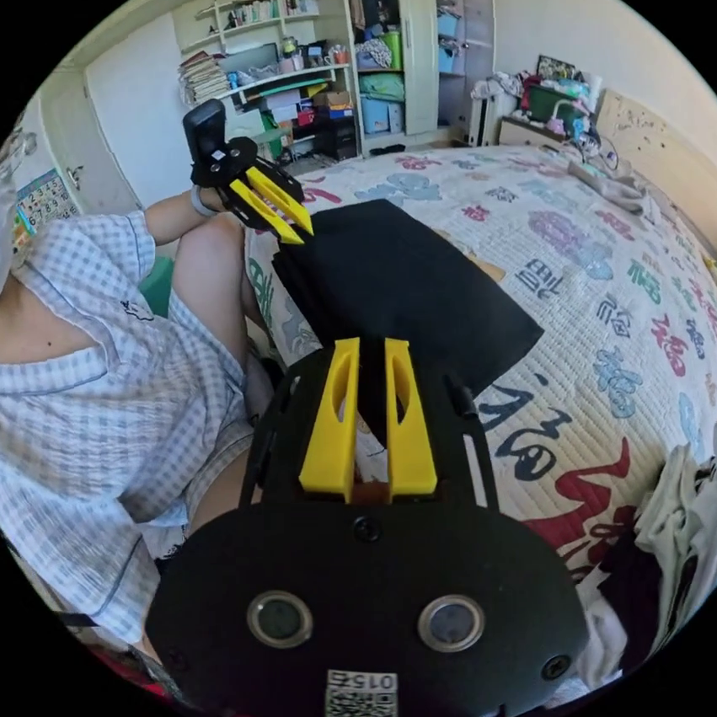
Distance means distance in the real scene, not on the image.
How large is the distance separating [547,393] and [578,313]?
0.13 m

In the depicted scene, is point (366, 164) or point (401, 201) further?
point (366, 164)

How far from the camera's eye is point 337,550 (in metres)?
0.04

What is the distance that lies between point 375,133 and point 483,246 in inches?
91.85

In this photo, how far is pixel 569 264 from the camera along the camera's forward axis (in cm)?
25.0

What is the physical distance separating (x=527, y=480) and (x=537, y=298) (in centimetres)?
21.3

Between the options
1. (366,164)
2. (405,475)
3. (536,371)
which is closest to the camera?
(405,475)

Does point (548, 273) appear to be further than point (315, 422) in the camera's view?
Yes

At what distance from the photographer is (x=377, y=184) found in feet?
1.33

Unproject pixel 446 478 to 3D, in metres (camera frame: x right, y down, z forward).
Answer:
(0.025, 0.034, 0.060)

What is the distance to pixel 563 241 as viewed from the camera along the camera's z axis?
27.4 centimetres

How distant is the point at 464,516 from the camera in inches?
1.83

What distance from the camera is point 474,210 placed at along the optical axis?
332 mm

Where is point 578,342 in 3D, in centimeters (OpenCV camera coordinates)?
(25.2, -1.6, 20.0)

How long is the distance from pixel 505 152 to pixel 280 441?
1.05 meters

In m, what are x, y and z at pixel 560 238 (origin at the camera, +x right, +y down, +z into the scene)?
(0.341, -0.202, 0.278)

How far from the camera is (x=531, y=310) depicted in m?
0.23

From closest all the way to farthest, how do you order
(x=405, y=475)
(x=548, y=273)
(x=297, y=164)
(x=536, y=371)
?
(x=405, y=475), (x=536, y=371), (x=548, y=273), (x=297, y=164)

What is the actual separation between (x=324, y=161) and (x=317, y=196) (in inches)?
76.47

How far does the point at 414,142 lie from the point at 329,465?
2702mm

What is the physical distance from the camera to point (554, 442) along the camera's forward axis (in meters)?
0.16

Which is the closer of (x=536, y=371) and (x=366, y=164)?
(x=536, y=371)

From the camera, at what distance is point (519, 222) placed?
0.30 metres
